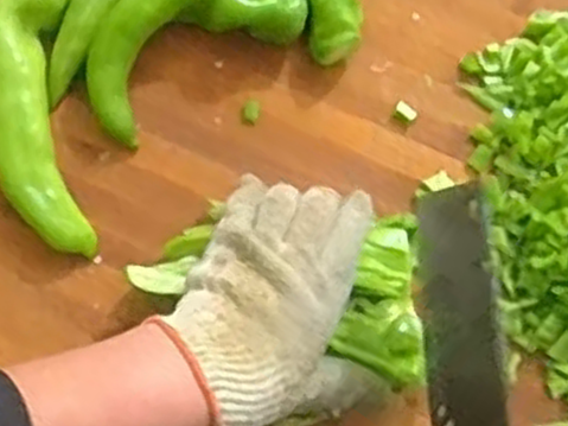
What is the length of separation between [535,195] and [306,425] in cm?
19.0

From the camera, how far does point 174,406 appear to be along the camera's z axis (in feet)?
1.385

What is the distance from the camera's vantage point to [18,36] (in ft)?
1.778

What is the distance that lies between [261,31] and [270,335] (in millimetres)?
206

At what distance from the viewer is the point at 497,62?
0.591 metres

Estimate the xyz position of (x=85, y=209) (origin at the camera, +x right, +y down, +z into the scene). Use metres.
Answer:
(-0.122, -0.002, 0.558)

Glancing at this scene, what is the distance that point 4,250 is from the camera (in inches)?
21.79

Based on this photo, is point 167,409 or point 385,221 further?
point 385,221

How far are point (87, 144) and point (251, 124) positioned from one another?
0.105 meters

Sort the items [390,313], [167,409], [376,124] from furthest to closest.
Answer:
[376,124]
[390,313]
[167,409]

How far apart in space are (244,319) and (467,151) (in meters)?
0.199

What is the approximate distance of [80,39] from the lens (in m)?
0.562

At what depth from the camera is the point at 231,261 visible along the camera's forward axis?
0.493 m

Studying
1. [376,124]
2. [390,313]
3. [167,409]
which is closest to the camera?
[167,409]

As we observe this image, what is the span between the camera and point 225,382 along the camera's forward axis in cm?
43.7

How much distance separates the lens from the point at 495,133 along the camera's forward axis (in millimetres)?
578

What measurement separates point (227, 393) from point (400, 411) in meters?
0.148

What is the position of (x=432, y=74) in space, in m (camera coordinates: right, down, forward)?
(0.095, -0.090, 0.596)

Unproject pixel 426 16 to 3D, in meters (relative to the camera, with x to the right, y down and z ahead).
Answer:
(0.093, -0.129, 0.605)

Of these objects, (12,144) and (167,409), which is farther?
(12,144)

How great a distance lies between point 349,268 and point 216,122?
0.452 ft

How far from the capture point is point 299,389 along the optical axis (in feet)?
1.560

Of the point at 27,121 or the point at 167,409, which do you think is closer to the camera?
the point at 167,409
